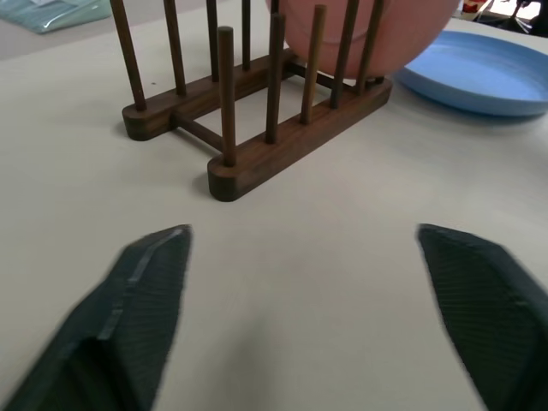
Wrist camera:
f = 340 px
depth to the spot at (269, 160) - 22.4 cm.
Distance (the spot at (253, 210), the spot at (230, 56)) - 8.5 cm.
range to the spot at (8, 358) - 12.6 cm.
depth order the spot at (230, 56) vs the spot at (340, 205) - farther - The spot at (340, 205).
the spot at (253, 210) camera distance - 20.1 cm.
